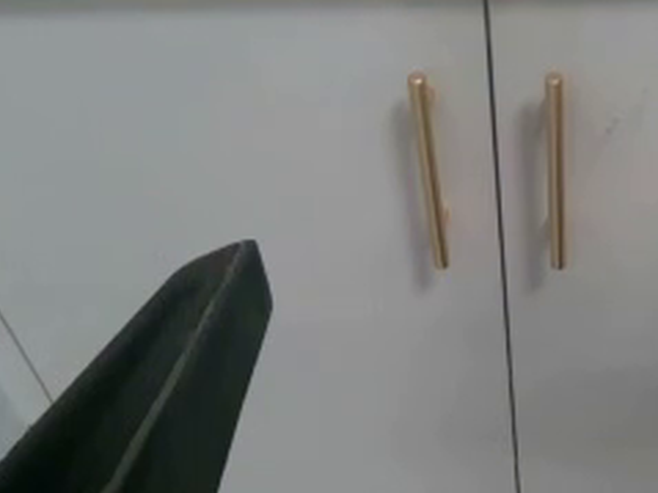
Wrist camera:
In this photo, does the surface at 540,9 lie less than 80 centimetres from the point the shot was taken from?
Yep

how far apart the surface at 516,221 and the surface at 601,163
About 77 millimetres

